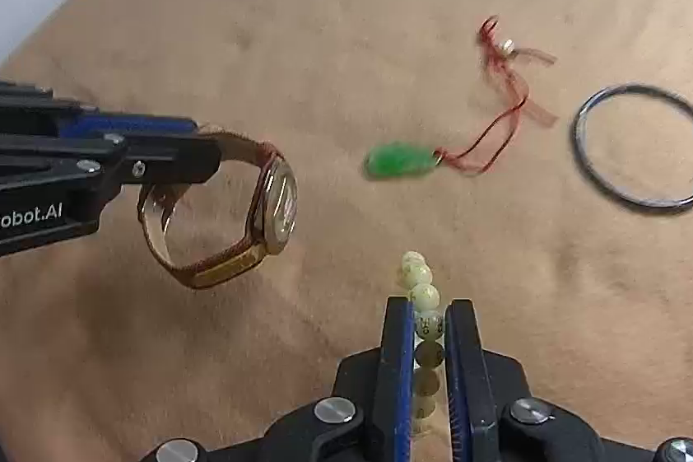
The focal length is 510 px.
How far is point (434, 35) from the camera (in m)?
0.27
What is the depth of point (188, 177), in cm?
16.7
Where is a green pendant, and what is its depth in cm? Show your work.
Pixel: (385, 161)
Endpoints: (366, 162), (436, 156)
Apparent size = sqrt((436 - 366)^2 + (162 - 156)^2) = 70 px
Real size: about 3.2 cm
Distance = focal length * real size / apparent size = 510 * 3.2 / 70 = 23.3 cm
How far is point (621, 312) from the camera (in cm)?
17.4
